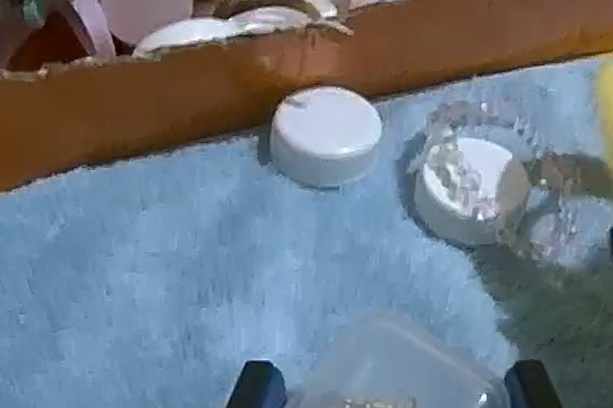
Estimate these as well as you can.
Query: Printed on a clear overhead transparency and flipped over, which side of the white-capped jar would the white lid show up on, right or left?
Result: left
Query: On a slide of this picture viewed from its reverse side, which way from the white lid is the white-capped jar, left or right?
Result: right
